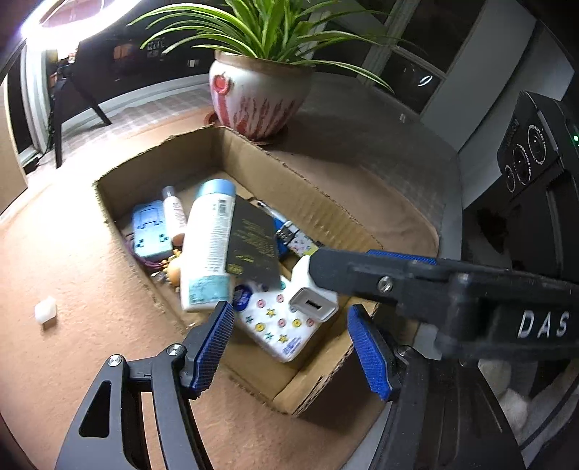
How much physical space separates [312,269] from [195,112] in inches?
17.27

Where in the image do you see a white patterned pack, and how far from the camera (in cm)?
(274, 325), 16.2 cm

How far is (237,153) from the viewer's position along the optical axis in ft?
0.818

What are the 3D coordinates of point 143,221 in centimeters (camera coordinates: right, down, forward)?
(-15.3, -2.6, 19.4)

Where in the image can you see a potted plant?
[258,98]

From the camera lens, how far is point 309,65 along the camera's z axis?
23.2 cm

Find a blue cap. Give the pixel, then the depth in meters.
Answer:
(217, 187), 0.215 meters

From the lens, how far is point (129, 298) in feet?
0.543

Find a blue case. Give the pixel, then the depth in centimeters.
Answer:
(149, 227), 19.2 centimeters

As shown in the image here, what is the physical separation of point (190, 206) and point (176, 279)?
96 millimetres

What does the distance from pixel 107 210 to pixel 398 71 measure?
1642mm

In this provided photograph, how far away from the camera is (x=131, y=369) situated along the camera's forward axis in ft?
0.197

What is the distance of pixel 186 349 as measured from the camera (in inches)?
2.90

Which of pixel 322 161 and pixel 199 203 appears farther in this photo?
pixel 322 161

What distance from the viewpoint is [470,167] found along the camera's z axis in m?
0.696

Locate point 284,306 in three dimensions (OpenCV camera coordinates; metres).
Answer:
(-0.005, 0.047, 0.171)

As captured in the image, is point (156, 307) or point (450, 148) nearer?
point (156, 307)

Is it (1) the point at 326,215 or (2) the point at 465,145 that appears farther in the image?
(2) the point at 465,145

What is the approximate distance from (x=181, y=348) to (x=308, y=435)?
0.521 feet

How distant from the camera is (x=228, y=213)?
0.643 feet

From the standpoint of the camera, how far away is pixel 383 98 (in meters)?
1.015

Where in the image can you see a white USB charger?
(314, 302)

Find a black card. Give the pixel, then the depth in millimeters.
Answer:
(253, 246), 190 millimeters
